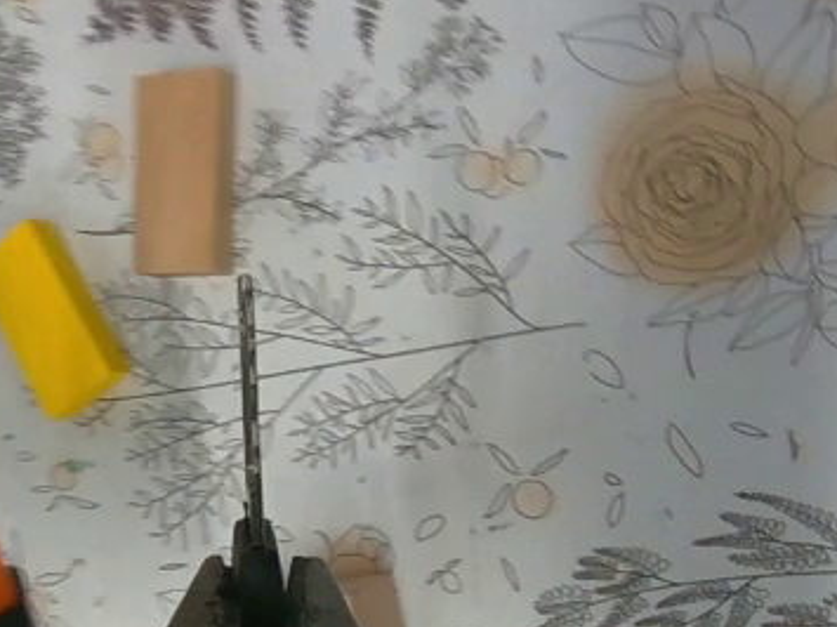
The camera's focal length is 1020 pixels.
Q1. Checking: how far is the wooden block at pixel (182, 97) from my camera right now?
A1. I'd say 255 millimeters.

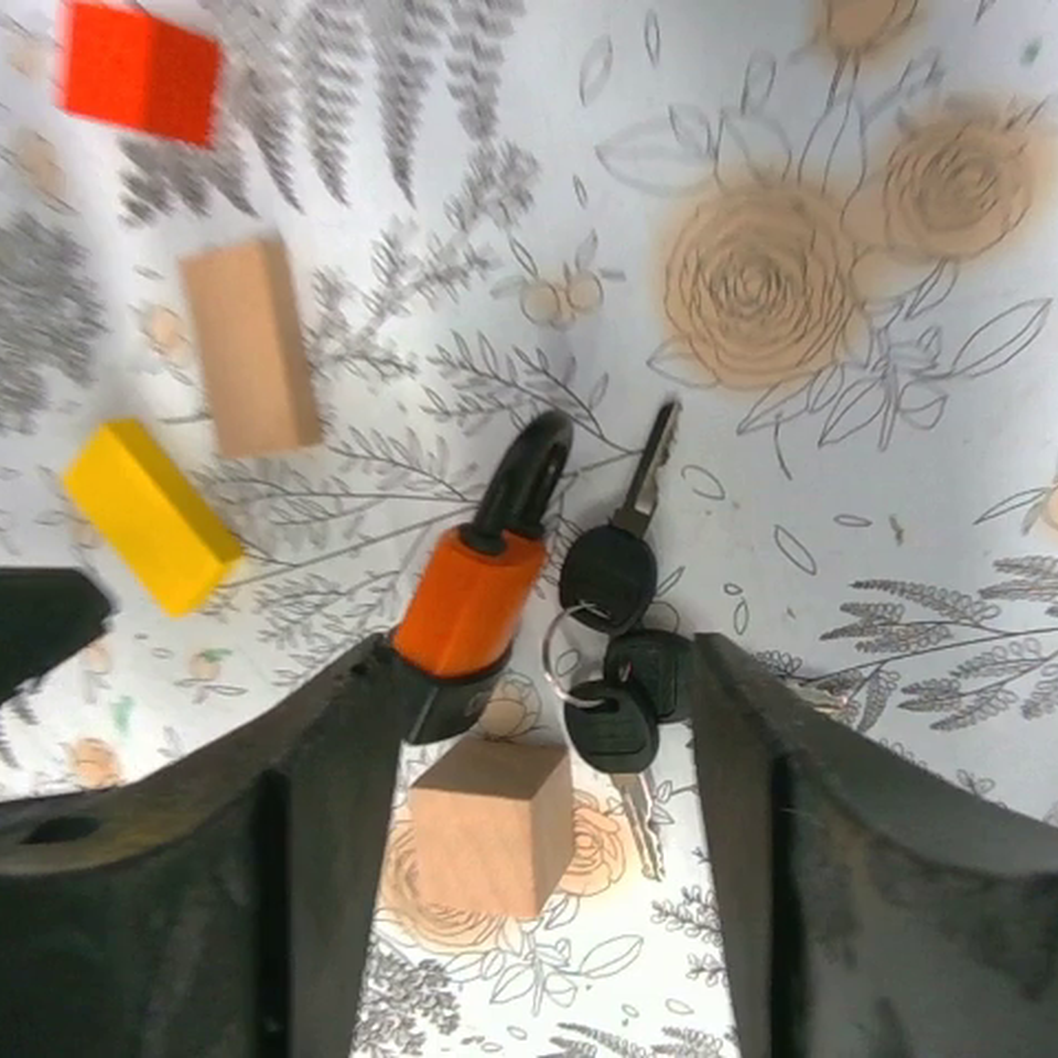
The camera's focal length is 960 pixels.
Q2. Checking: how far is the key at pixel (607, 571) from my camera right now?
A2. I'd say 216 millimeters.

